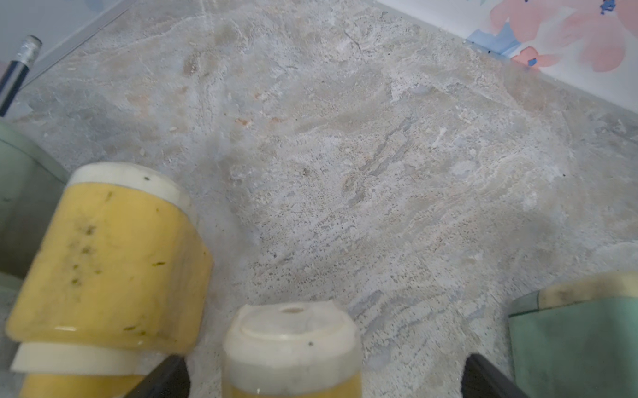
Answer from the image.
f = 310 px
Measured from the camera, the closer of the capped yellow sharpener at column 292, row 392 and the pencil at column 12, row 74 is the capped yellow sharpener.
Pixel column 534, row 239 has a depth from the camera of 8.8 inches.
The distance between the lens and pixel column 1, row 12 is 10.4 inches.
